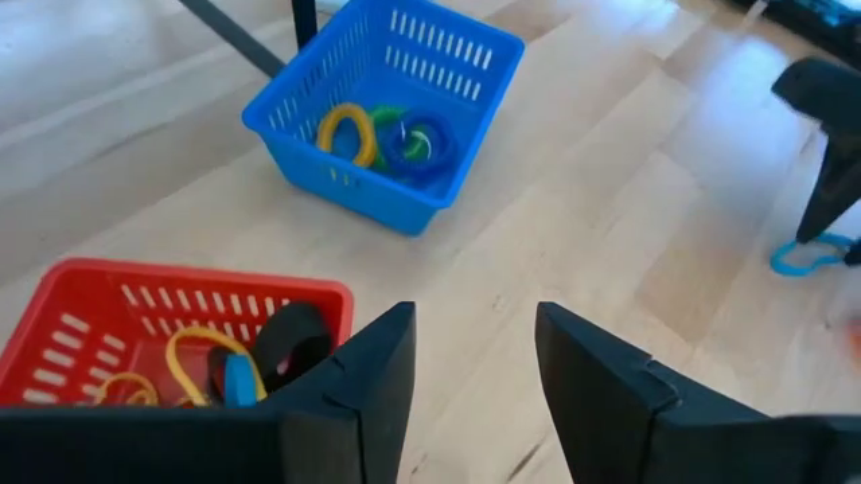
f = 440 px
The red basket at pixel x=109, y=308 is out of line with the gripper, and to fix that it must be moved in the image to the right.
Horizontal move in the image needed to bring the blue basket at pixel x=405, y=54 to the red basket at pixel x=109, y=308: left.
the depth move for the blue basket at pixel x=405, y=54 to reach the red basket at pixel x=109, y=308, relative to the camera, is closer
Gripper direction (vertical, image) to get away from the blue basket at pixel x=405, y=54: down.
